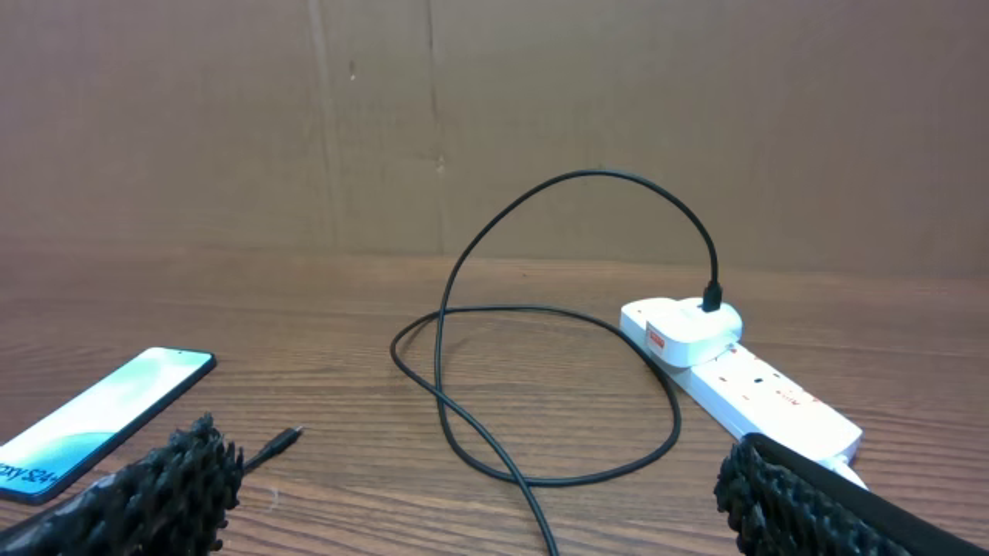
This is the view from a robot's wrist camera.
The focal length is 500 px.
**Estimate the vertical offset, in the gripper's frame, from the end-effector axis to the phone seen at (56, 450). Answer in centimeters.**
down: 18 centimeters

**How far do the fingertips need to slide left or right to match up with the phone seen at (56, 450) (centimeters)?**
left: 31 centimeters

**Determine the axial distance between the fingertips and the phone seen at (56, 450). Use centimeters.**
19 centimeters

